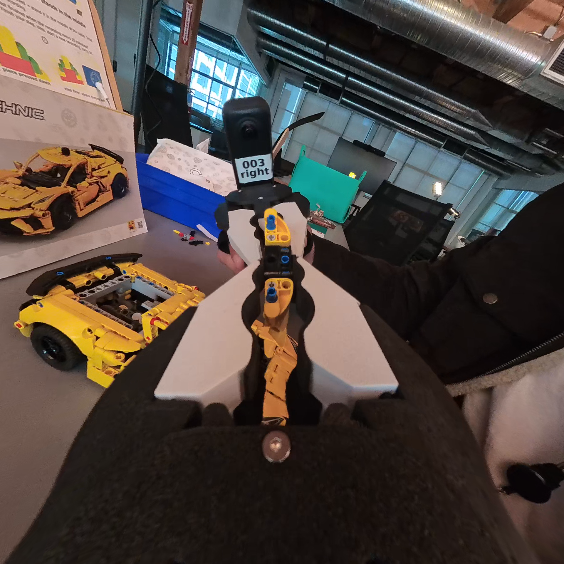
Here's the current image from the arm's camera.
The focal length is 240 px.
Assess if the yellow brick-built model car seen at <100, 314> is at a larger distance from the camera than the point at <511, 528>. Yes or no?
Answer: Yes.
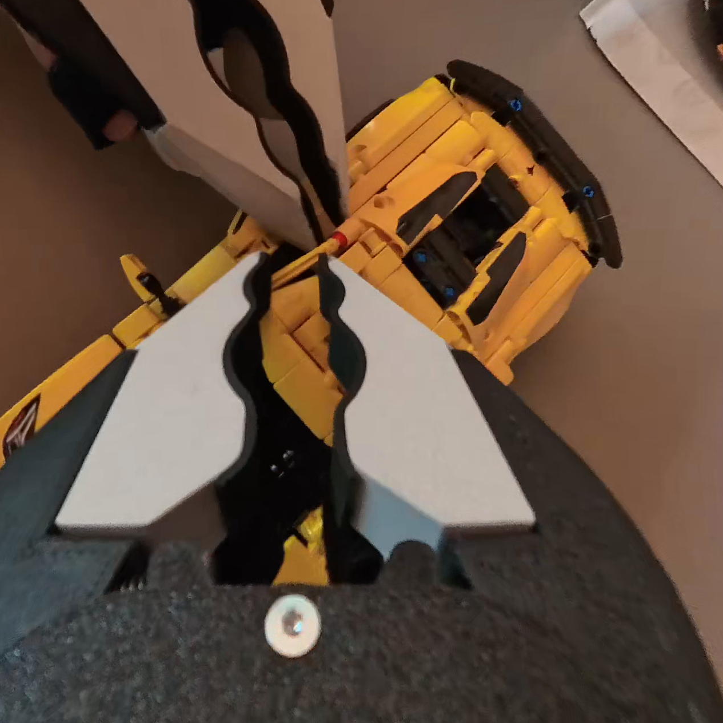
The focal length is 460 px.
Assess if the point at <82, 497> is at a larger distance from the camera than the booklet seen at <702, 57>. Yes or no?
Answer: No.
